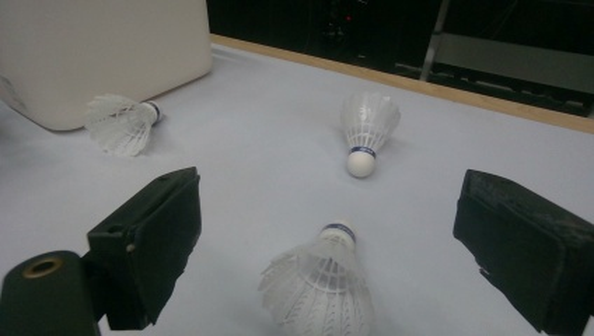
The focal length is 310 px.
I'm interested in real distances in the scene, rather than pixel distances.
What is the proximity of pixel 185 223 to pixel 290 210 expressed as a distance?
187 millimetres

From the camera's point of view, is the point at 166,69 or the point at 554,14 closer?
the point at 166,69

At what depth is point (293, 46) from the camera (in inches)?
63.77

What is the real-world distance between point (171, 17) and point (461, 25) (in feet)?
5.421

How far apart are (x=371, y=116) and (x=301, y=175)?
0.293 ft

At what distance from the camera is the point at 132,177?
293mm

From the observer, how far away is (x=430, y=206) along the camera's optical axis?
0.273m

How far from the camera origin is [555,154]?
332 mm

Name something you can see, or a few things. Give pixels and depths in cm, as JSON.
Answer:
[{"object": "table", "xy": [268, 160], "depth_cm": 31.9}]

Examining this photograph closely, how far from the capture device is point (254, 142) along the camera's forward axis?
343 mm

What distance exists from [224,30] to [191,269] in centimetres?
163.3

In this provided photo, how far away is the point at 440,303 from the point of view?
0.673 feet

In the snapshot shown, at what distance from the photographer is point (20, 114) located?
14.68 inches

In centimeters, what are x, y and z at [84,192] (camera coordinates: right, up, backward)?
(-19.3, -2.3, -27.5)

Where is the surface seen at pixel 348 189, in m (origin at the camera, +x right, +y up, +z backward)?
(0.049, -0.021, -0.288)

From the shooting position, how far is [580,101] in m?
1.675

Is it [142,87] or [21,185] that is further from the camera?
[142,87]
